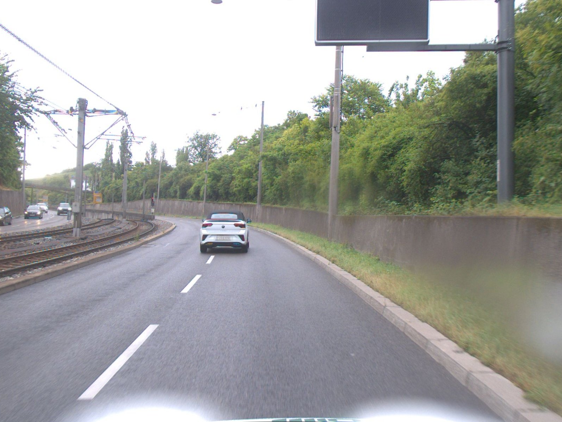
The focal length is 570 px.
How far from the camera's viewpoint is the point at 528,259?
737cm

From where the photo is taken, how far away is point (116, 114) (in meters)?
30.4

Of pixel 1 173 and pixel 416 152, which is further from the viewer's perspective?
pixel 1 173

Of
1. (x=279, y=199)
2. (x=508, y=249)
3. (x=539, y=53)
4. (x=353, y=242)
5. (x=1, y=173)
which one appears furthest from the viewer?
(x=1, y=173)

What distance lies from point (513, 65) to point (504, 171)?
217 centimetres

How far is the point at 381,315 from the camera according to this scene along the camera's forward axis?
27.4 feet

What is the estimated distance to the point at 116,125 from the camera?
3040 cm

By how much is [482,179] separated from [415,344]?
7.87m

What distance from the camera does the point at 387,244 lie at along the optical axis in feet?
49.4

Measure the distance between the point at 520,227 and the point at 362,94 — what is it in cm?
3165

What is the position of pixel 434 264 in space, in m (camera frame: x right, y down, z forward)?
(3.00, 1.00, 11.08)

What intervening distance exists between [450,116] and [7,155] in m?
58.9

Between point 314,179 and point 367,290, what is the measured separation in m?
27.3

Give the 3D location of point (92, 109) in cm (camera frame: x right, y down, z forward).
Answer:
(-1000, -513, 3021)

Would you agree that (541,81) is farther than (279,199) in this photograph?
No

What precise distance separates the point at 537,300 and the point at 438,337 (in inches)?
61.8

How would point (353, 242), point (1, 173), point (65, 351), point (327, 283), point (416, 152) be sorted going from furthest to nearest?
point (1, 173)
point (353, 242)
point (416, 152)
point (327, 283)
point (65, 351)

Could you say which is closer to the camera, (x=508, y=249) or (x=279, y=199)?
(x=508, y=249)

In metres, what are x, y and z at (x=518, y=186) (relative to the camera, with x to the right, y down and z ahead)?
(4.79, -0.47, 11.35)

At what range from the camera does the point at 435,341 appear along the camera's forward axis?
20.4 feet

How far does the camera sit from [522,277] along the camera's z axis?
7473mm

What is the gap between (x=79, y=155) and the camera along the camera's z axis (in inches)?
1191

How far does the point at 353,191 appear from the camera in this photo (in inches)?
978
